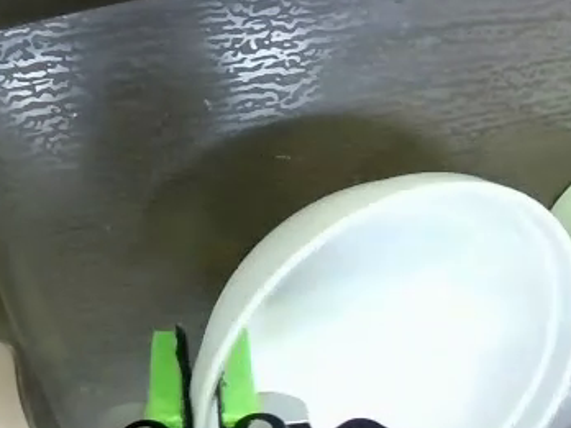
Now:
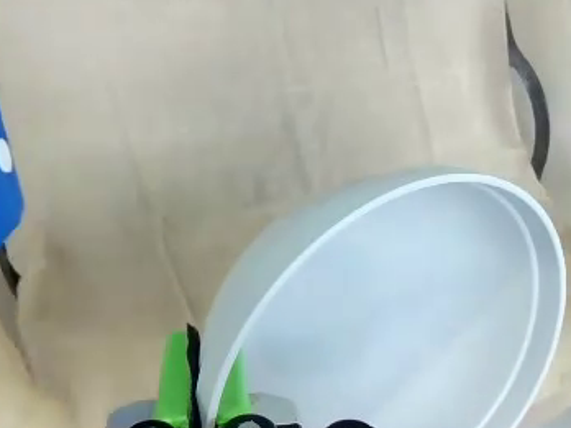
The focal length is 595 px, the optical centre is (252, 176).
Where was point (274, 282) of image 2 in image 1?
moved
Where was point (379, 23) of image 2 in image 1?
out of view
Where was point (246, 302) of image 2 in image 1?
moved
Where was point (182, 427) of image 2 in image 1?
on the gripper
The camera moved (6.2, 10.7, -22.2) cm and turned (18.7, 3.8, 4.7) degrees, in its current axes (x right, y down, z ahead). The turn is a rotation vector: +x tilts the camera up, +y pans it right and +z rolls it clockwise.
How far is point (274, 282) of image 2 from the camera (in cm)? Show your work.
Same point in image 1: it moved, so can't triangulate
Depth by eye ≈ 11.5 cm
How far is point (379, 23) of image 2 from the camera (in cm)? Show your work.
Same point in image 1: out of view, so can't triangulate
Depth by eye ≈ 43.1 cm
